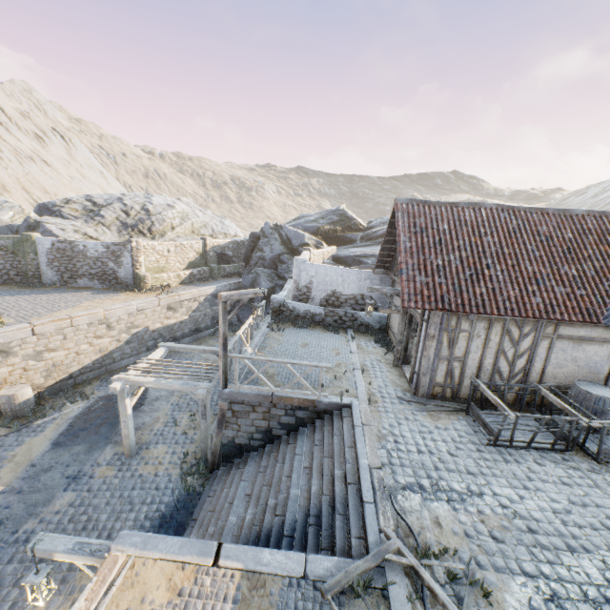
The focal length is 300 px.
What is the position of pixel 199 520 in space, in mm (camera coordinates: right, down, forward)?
(-2870, 5884, 8312)

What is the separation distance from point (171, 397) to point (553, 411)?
1462cm

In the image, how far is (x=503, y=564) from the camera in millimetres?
4922

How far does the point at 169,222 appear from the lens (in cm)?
2811

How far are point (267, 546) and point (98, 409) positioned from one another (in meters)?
10.6

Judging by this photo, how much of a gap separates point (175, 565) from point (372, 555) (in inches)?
119

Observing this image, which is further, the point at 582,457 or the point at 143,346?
the point at 143,346

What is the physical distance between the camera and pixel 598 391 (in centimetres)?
819

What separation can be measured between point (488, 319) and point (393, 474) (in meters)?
5.05

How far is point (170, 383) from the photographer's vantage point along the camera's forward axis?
9797 millimetres

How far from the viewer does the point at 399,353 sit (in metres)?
11.4

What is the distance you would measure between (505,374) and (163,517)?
10.8m

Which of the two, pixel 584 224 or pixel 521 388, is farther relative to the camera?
pixel 584 224

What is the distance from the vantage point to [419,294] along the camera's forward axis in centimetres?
877

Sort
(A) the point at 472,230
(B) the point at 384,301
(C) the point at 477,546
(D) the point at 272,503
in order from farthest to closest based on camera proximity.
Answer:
(B) the point at 384,301 → (A) the point at 472,230 → (D) the point at 272,503 → (C) the point at 477,546

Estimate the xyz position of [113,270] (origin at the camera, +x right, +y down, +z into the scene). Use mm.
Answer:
(-12355, -2249, 19719)

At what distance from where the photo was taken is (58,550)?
4.98 meters

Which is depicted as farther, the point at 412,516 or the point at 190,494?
the point at 190,494

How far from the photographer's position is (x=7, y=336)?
12.2 metres

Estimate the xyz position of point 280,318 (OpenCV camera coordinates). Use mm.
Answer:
(-1249, 710, 15680)

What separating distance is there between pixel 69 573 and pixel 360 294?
1342 centimetres

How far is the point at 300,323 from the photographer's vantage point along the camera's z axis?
15117mm

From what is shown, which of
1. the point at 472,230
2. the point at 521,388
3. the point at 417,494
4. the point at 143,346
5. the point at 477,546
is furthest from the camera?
the point at 143,346
